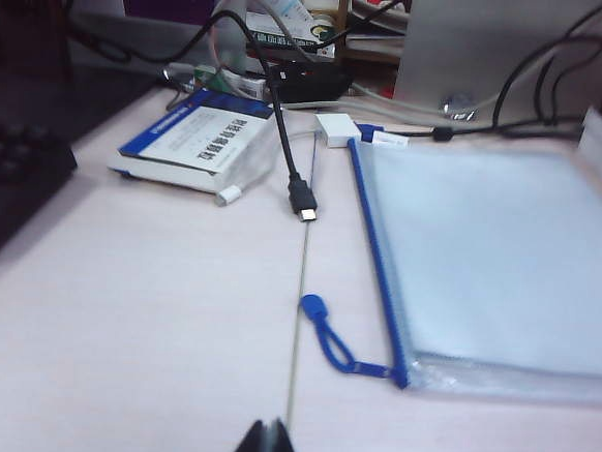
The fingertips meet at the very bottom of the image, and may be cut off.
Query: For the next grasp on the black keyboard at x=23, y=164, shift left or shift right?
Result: Left
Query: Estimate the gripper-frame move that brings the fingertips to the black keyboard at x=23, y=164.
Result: Left: 0.206m / down: 0.034m / forward: 0.265m
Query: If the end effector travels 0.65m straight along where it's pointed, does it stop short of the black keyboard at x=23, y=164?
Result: No
